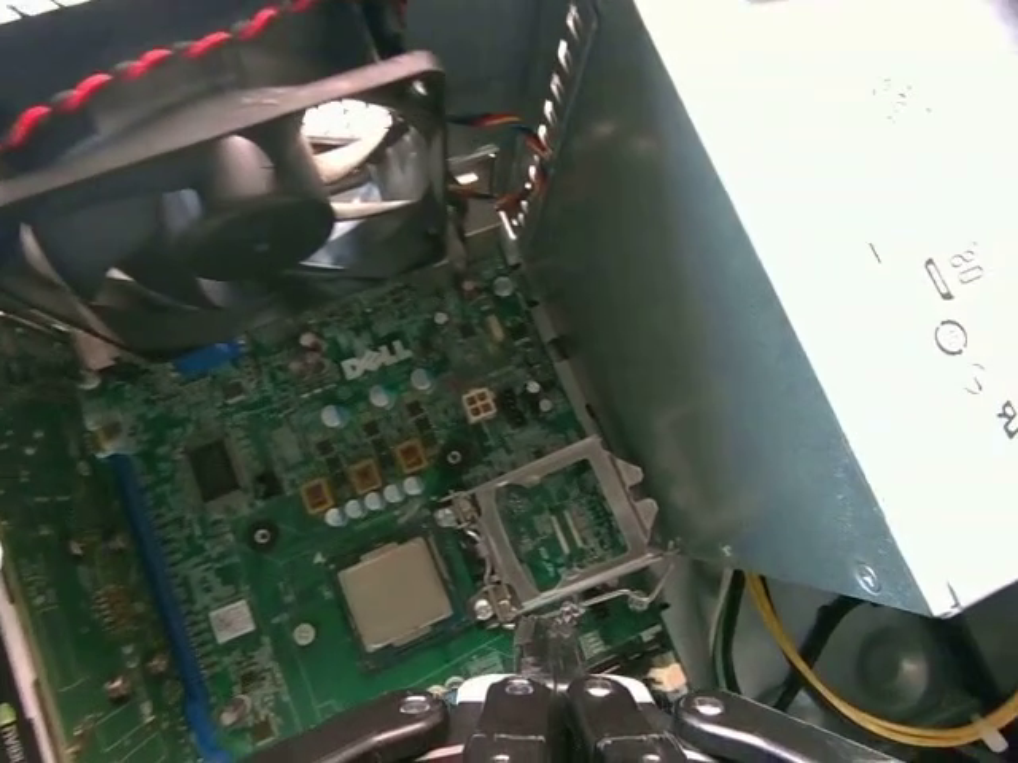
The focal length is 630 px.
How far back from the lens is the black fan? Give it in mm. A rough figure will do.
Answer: roughly 130mm
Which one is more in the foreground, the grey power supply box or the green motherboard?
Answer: the grey power supply box
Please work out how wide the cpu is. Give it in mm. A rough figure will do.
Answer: roughly 35mm
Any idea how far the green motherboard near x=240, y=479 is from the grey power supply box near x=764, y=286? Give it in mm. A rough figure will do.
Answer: roughly 193mm
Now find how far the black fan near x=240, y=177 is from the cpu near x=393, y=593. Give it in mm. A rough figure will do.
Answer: roughly 150mm
